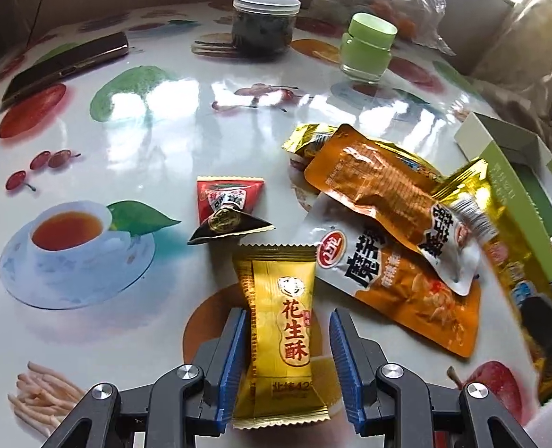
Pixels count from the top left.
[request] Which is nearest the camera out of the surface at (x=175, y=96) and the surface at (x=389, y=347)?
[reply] surface at (x=389, y=347)
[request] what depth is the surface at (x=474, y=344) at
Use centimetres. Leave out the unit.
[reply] 12.8
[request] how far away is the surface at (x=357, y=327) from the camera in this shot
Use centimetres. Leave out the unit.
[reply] 13.0
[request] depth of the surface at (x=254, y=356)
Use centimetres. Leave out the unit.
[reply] 10.0
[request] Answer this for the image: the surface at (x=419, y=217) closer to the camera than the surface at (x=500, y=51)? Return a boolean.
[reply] True
